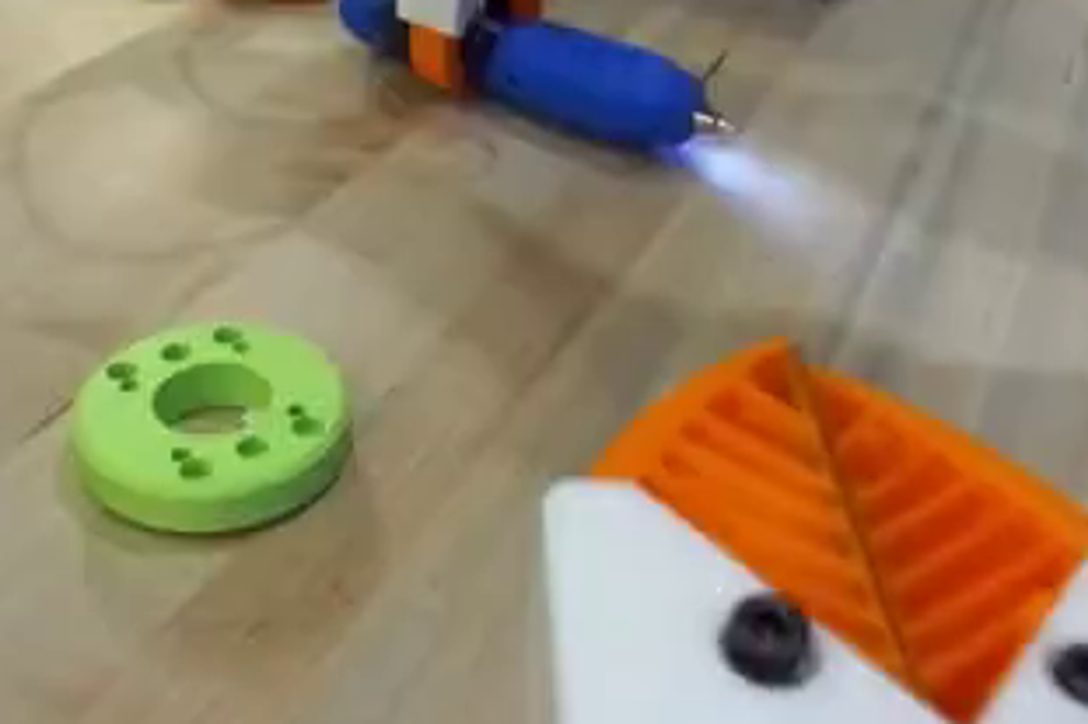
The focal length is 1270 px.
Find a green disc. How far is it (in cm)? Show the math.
Position in the image: (208, 410)
Opposite edges: (71, 430), (348, 430)
Size in the image = 348 − 71 = 277 px
Physical size ≈ 8.6 cm
Distance from the camera = focal length × physical size / size in the image = 1270 × 8.6 / 277 = 39.4 cm
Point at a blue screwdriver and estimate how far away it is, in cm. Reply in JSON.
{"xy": [589, 82], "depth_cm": 59.1}
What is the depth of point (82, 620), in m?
0.36
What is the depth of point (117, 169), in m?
0.57
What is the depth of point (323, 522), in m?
0.40
